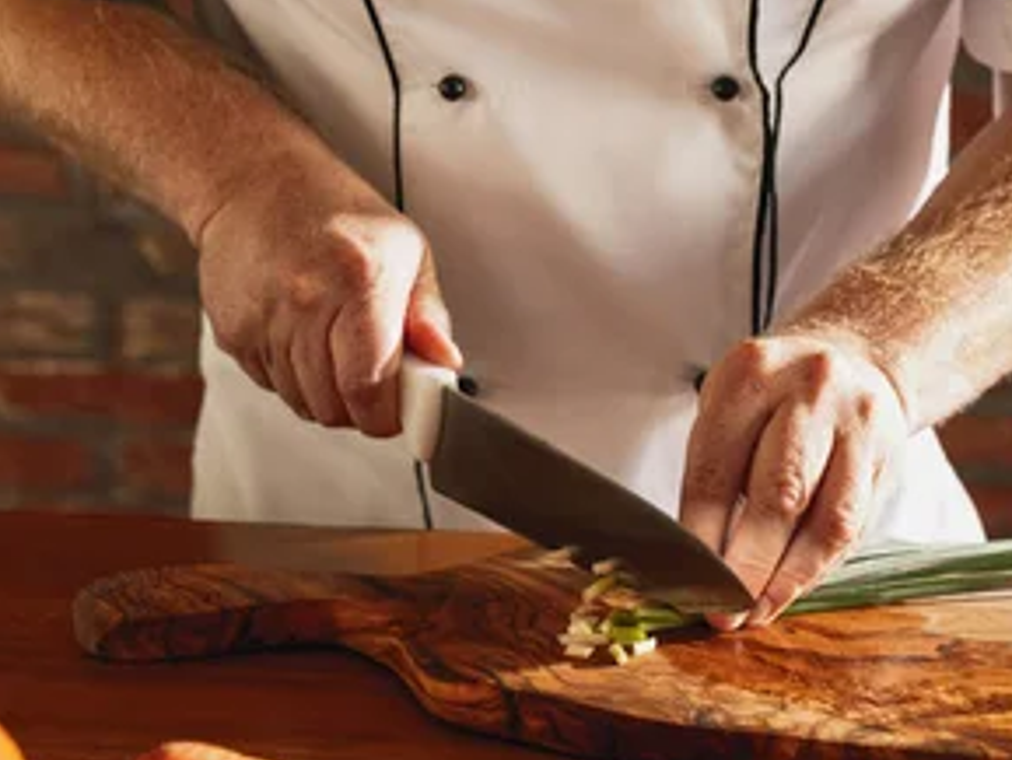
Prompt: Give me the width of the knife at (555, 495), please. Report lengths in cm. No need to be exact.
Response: 4

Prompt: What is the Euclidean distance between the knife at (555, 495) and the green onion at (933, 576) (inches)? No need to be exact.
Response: 8

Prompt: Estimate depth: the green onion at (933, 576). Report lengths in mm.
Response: 1397

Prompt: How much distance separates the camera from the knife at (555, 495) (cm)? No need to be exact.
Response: 130

